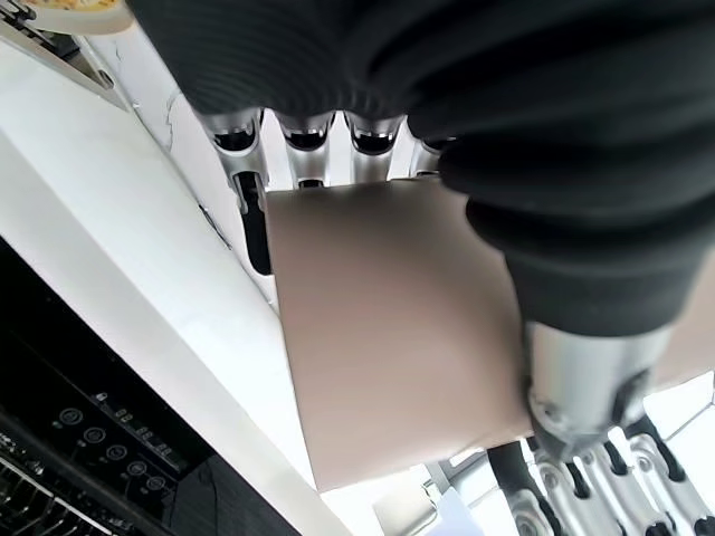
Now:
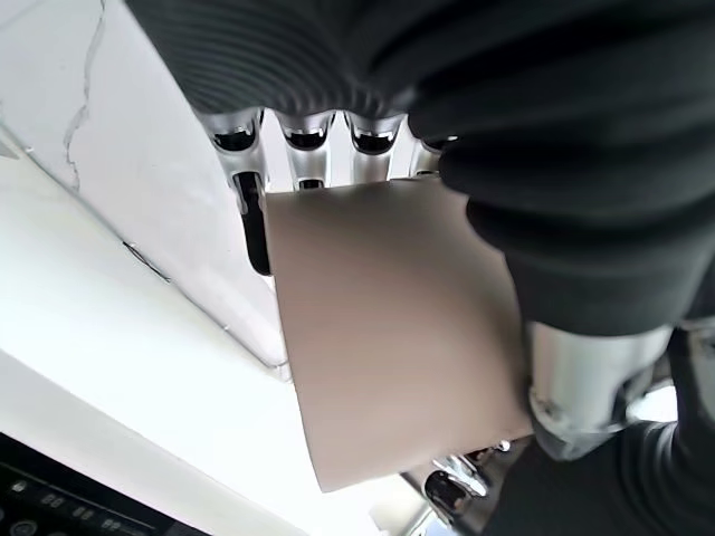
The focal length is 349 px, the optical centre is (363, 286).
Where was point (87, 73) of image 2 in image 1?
hidden
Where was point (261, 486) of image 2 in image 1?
[293, 448]
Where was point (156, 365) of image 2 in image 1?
[221, 319]
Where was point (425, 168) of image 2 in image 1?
on the gripper
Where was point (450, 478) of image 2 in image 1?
hidden
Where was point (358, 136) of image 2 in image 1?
on the gripper
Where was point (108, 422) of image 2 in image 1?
[187, 357]
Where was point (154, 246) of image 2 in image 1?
[224, 213]
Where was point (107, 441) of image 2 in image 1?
[183, 373]
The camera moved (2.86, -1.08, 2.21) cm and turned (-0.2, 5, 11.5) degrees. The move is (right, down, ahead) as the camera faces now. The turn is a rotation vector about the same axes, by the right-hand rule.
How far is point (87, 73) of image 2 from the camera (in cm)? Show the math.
In image 1: hidden, so can't triangulate
Depth ~ 61.9 cm
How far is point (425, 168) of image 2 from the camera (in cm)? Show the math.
In image 1: it moves with the camera, so can't triangulate
Depth ~ 12.6 cm
